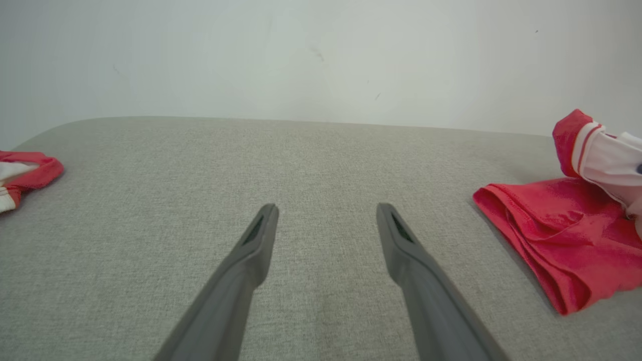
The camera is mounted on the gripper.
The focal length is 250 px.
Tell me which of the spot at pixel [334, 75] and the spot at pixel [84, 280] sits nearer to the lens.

The spot at pixel [84, 280]

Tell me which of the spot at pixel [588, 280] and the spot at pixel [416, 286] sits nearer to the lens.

The spot at pixel [416, 286]

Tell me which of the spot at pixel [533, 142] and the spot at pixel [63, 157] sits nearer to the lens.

The spot at pixel [63, 157]

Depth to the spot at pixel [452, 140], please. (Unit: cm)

Approximately 40.7 cm

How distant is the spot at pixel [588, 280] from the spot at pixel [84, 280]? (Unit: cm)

Approximately 35.4 cm

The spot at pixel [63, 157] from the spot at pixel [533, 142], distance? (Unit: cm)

Approximately 74.3 cm

